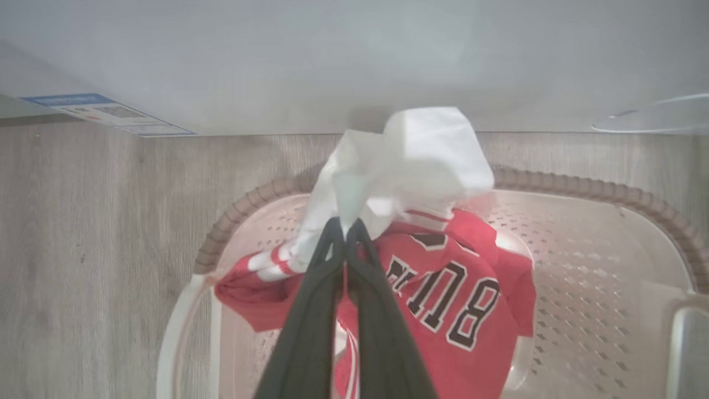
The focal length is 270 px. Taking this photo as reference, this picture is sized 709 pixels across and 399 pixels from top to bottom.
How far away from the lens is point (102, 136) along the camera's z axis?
0.32m

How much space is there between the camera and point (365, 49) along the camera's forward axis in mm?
149

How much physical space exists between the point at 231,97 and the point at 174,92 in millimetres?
41

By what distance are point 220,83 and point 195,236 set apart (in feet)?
0.66

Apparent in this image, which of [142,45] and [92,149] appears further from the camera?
[92,149]

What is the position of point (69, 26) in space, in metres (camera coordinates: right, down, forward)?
(-0.135, -0.087, 0.119)

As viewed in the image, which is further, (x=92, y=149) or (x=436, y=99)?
(x=92, y=149)

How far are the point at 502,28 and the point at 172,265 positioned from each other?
37.6cm

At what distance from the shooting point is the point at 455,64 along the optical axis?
6.56 inches

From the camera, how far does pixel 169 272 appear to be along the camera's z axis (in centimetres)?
31.8

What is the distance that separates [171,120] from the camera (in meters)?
0.26

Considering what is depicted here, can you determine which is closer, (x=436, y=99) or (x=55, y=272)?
(x=436, y=99)

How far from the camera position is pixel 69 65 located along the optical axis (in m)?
0.15

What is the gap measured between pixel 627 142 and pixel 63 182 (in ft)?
2.31

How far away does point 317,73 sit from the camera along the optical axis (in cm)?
17.5

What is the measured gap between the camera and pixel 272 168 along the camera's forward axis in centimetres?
31.8

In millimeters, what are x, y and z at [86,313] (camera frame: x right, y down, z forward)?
(-329, 127, 319)

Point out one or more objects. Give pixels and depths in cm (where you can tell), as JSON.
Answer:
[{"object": "washing machine", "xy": [354, 55], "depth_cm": 15.5}, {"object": "basket", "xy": [582, 185]}, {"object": "blue-white sticker", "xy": [106, 113], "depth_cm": 24.1}, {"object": "clothes", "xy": [442, 287]}]
